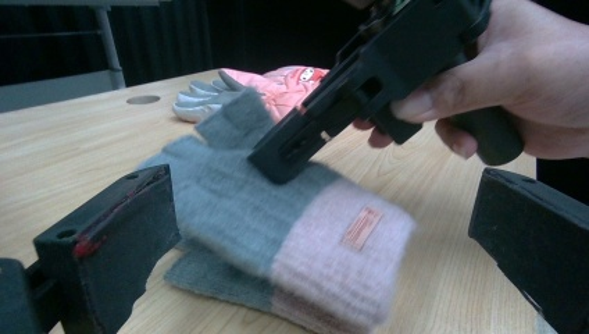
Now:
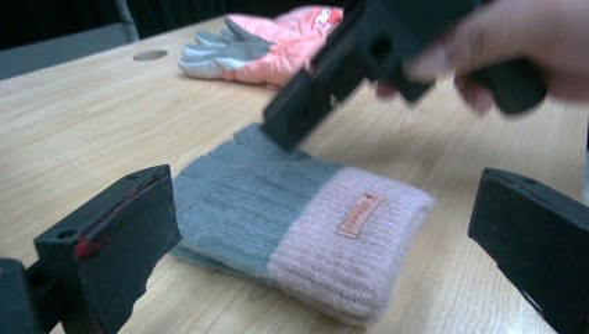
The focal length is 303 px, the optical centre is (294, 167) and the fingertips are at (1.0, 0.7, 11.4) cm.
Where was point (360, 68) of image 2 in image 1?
[351, 104]
